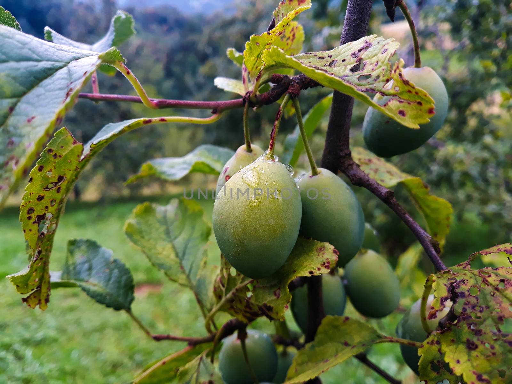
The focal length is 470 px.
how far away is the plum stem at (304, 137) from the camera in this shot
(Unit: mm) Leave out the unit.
182

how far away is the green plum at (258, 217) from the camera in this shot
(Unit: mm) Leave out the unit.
158

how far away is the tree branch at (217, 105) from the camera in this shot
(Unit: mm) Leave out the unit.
192

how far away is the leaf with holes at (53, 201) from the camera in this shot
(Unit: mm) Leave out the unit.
163

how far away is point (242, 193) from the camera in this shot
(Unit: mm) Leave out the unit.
161

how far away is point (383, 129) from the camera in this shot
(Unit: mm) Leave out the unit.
205

